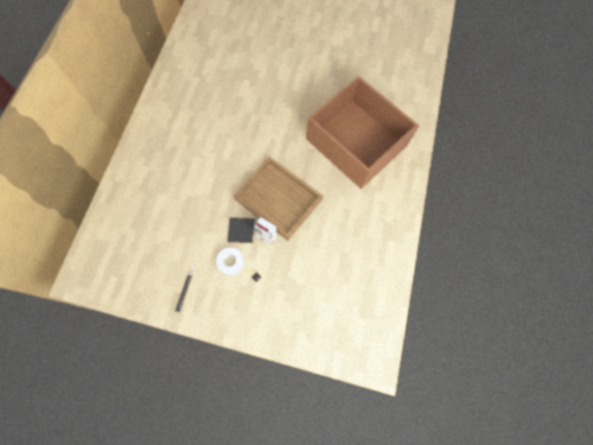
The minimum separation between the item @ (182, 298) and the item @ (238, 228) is 100 mm.
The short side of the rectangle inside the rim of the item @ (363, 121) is 171 mm.
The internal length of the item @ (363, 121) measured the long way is 191 mm.
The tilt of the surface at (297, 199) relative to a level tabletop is 0 deg.
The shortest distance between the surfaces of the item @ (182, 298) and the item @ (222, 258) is 58 mm.
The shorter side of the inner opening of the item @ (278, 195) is 127 mm.
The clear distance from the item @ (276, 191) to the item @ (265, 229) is 10 mm.
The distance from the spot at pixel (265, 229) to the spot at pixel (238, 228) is 114 mm.
